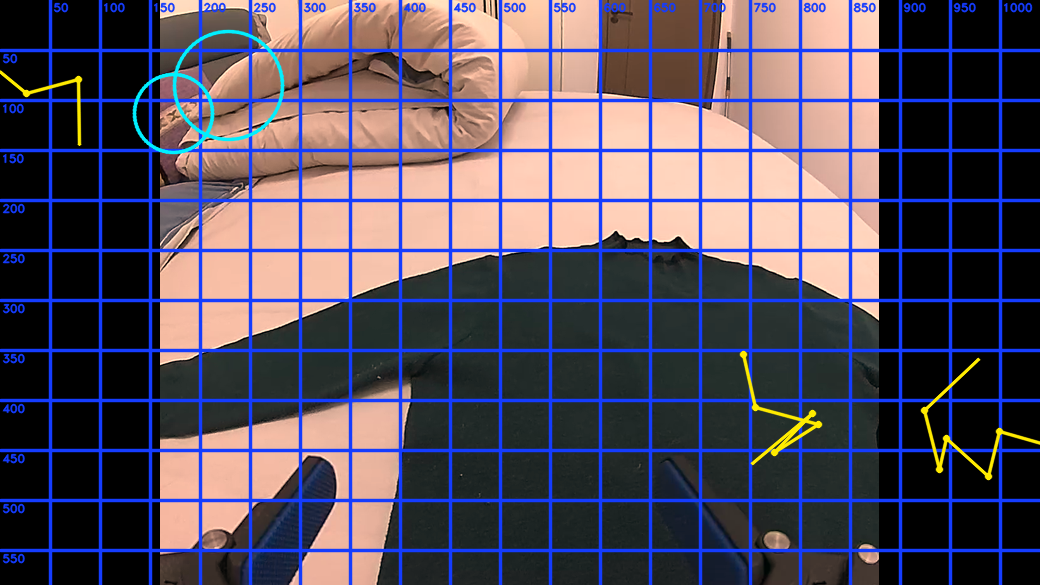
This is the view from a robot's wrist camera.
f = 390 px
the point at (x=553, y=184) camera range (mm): 633
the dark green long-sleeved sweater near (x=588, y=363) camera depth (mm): 304
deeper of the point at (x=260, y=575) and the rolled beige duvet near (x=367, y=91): rolled beige duvet near (x=367, y=91)
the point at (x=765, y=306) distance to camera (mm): 359
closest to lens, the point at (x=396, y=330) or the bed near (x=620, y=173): point at (x=396, y=330)
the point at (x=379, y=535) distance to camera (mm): 203
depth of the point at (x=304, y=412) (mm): 277
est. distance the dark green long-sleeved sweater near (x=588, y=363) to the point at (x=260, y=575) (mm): 276
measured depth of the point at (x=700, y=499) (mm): 80
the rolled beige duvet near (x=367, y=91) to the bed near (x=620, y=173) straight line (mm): 541
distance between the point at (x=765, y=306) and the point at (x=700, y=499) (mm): 356
